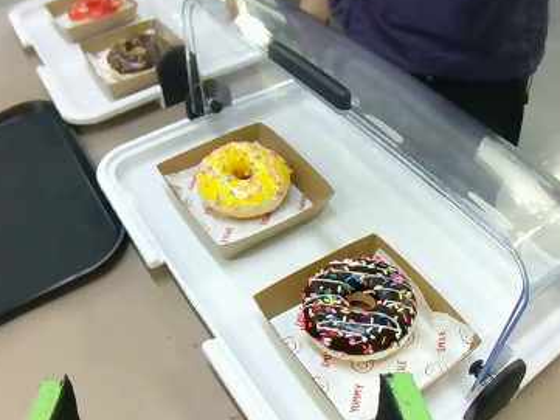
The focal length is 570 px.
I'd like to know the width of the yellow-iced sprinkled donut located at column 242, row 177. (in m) Around 0.088m, I'd say.
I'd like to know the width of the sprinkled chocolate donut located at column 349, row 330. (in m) Around 0.091m, I'd say.
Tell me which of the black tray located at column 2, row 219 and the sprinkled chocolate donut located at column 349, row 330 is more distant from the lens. The black tray, by depth.
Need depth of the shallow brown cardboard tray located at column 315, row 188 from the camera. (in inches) 21.6in.
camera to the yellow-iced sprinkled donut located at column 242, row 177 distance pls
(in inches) I'd say 21.9in.
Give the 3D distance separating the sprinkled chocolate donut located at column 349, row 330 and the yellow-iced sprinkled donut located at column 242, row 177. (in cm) They're about 19.8cm apart.
